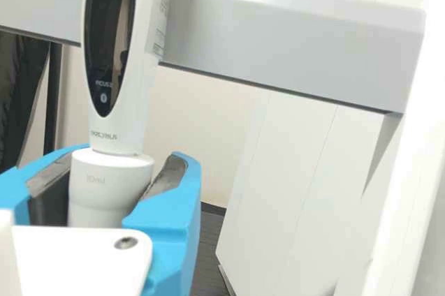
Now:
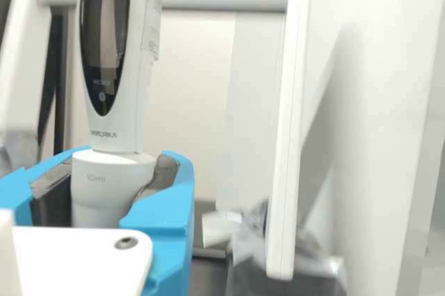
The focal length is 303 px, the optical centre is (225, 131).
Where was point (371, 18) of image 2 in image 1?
out of view
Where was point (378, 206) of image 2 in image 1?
out of view
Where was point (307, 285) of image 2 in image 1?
out of view
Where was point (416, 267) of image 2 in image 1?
out of view
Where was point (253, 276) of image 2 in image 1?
out of view
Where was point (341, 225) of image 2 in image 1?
out of view
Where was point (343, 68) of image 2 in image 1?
out of view
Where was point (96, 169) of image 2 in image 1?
moved
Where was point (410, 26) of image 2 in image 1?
out of view
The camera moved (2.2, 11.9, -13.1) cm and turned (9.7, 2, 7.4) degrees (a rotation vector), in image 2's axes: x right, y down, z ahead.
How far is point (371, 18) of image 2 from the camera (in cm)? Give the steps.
Match in image 1: out of view, so can't triangulate
Depth ≈ 28.7 cm
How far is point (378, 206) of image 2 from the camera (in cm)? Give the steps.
Match in image 1: out of view, so can't triangulate
Depth ≈ 26.9 cm
